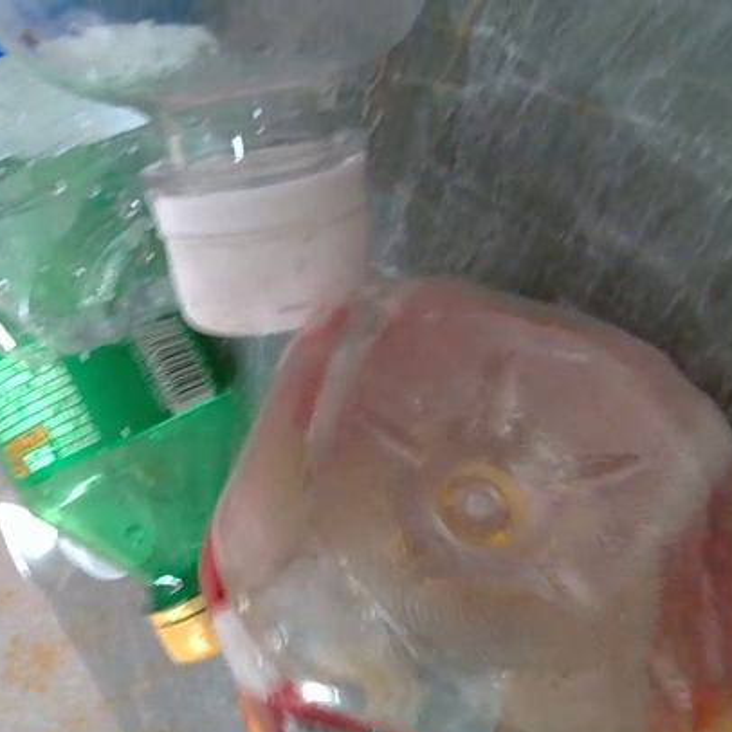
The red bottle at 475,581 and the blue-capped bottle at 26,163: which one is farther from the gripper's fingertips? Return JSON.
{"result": "blue-capped bottle"}

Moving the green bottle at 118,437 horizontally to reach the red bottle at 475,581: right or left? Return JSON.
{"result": "right"}

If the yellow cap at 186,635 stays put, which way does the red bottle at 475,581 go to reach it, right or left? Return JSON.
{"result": "left"}

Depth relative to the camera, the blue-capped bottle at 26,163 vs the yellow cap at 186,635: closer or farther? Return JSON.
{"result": "closer"}

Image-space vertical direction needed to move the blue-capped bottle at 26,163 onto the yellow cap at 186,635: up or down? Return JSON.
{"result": "down"}

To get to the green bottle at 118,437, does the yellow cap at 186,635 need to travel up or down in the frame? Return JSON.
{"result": "up"}

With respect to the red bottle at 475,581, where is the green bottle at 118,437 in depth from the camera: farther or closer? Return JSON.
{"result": "farther"}

